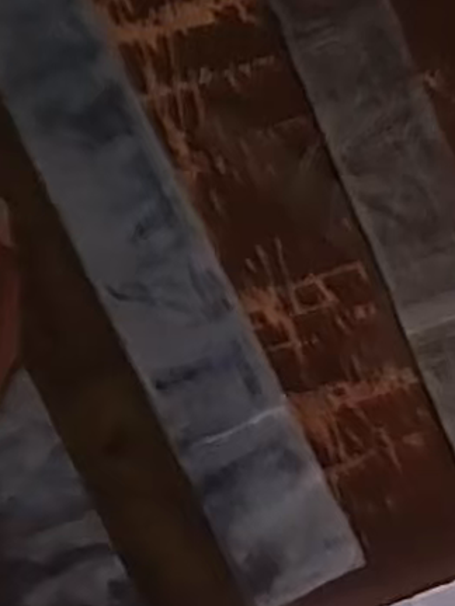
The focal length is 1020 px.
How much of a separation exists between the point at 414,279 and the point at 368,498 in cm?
12.0

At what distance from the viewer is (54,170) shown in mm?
541

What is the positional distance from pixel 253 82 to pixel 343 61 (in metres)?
0.049

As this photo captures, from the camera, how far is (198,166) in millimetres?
553

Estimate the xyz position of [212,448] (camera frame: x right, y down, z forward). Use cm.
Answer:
(-0.8, 7.6, 52.7)

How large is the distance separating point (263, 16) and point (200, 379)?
7.76 inches

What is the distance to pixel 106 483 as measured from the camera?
516 millimetres

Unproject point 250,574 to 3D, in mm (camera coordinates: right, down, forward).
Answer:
(12, 142, 520)

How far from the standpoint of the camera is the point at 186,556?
51.9cm

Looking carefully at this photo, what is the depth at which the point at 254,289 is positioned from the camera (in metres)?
0.547

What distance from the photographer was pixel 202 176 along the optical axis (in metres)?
0.551

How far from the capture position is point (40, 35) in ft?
1.815

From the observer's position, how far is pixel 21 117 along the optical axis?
21.41 inches

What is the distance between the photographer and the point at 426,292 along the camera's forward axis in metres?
0.551

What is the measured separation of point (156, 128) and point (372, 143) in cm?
11.5

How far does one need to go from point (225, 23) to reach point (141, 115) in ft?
0.230

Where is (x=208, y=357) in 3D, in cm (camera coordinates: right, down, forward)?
(-1.0, 2.9, 53.4)
